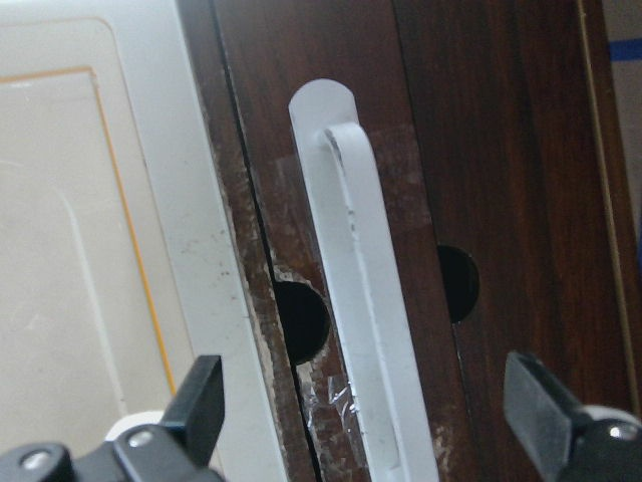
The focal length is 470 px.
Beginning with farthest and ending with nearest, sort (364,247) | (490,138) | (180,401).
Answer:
(490,138)
(364,247)
(180,401)

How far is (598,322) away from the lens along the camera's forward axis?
24.6 cm

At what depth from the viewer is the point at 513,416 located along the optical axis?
137 mm

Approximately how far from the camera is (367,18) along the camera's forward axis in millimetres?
207

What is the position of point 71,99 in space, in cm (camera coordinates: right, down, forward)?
(-10.3, -5.6, 18.7)

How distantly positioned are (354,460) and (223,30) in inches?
7.81

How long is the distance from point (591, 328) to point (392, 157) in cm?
14.1

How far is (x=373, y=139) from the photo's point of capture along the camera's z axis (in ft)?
0.690

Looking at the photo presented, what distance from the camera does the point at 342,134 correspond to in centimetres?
17.6

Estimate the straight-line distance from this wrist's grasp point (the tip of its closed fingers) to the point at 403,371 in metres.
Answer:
0.033

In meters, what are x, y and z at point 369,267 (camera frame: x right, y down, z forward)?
(0.015, 0.011, 0.177)

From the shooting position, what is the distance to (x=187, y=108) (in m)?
0.197

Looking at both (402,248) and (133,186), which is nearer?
(133,186)

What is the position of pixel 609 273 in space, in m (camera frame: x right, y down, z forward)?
(0.147, 0.018, 0.246)

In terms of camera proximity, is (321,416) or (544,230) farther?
(544,230)

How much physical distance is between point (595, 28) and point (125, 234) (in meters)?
0.245

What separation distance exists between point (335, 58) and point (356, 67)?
0.033 feet

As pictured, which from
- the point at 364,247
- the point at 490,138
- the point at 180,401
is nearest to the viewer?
the point at 180,401

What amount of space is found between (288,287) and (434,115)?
10.4 cm

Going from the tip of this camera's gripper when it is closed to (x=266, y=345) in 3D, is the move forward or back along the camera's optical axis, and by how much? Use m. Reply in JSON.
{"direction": "forward", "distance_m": 0.046}

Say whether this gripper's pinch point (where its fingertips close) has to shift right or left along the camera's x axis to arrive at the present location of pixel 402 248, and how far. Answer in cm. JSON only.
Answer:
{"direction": "right", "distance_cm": 2.2}

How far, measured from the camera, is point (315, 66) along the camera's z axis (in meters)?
0.202

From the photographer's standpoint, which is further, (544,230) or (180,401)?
(544,230)

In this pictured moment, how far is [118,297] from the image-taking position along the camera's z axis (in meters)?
0.197

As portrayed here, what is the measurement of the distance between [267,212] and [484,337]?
123 millimetres

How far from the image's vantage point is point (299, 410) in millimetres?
211

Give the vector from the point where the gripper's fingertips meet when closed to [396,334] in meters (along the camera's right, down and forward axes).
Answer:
(0.015, -0.002, 0.023)
